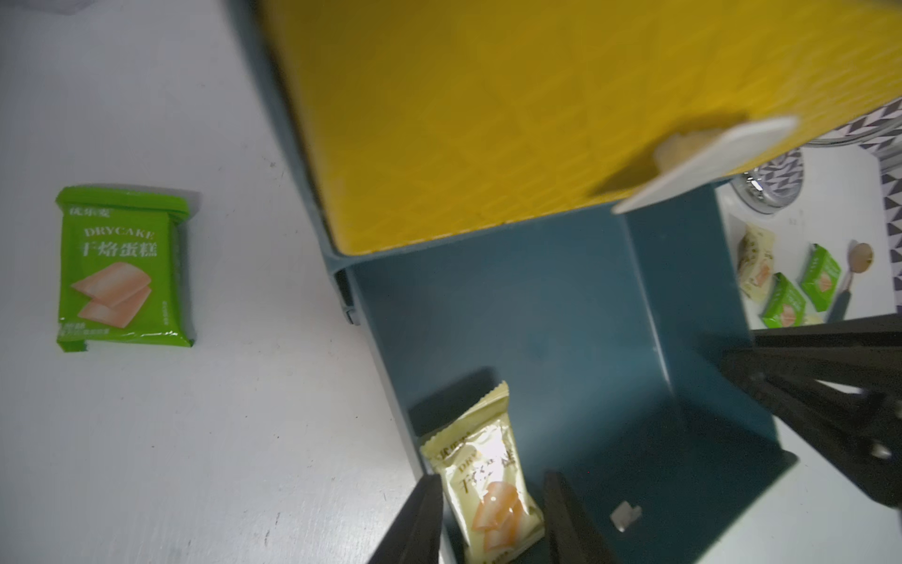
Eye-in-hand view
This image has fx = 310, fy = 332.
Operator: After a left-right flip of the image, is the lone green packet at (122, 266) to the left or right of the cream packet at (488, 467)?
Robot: Right
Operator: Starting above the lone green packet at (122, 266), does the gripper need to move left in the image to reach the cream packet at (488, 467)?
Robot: No
